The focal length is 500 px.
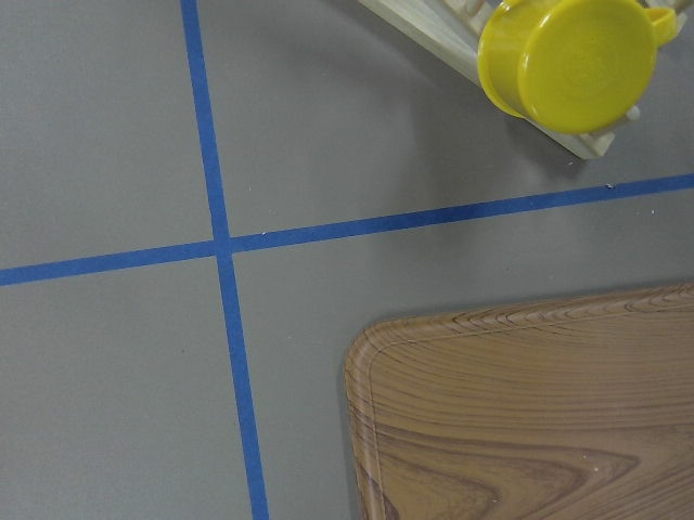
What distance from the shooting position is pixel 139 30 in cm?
32.1

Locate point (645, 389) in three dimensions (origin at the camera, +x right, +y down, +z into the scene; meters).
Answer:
(0.194, 0.083, 0.325)

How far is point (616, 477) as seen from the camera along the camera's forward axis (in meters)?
0.32

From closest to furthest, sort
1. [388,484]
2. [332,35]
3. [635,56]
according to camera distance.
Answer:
[635,56], [388,484], [332,35]

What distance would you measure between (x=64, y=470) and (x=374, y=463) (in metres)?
0.19

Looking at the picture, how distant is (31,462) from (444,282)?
0.28 m

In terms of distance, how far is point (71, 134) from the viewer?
31.4 centimetres

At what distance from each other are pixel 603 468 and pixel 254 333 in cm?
23.9

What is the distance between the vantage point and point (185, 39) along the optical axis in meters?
0.32

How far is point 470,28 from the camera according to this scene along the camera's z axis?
293 millimetres

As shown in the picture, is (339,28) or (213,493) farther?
(339,28)

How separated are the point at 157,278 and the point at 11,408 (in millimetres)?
117

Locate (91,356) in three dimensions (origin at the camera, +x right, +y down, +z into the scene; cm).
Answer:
(-15.7, 5.8, 30.9)

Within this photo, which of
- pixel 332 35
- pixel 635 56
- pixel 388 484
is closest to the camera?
pixel 635 56

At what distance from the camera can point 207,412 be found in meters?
0.31

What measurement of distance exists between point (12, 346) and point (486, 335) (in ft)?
0.96

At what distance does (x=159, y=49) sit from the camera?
0.32m

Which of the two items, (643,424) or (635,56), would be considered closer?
(635,56)

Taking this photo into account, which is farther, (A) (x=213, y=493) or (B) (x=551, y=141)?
(B) (x=551, y=141)

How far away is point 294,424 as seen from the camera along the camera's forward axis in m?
0.32

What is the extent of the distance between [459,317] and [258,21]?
0.23 meters

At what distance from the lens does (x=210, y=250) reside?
319 mm

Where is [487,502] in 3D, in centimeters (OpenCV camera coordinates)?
(8.8, 15.0, 31.4)
